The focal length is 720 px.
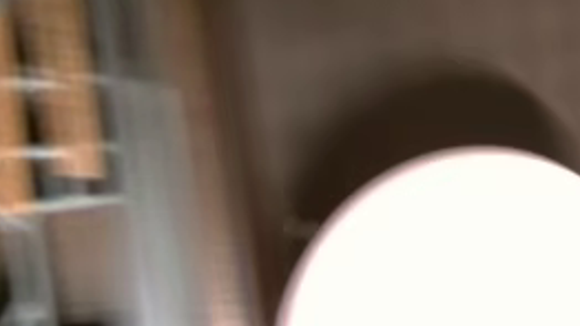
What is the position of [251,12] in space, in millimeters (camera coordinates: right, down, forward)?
(-12, -49, 234)

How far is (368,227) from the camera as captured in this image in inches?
9.37

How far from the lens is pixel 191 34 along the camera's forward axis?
0.748 feet

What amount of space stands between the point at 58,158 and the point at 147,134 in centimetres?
2.6

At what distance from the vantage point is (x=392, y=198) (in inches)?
9.28

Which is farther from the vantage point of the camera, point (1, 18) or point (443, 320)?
point (443, 320)

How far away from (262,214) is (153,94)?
2.05 inches

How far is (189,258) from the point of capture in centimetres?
23.2

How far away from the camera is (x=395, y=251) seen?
0.239 m

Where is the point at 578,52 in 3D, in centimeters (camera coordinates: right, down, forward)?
(10.6, -4.1, 25.3)

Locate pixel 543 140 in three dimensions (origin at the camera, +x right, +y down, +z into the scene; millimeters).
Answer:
(92, -8, 254)

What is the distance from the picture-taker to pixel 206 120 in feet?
0.762

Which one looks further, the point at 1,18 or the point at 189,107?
the point at 189,107

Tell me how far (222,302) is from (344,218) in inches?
1.88

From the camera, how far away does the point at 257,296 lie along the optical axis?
0.790ft

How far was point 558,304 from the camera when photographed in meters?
0.240

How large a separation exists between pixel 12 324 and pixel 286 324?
83 millimetres

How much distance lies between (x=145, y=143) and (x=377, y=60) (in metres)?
0.081

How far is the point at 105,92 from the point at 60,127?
0.053ft

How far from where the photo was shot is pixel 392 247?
0.782 ft
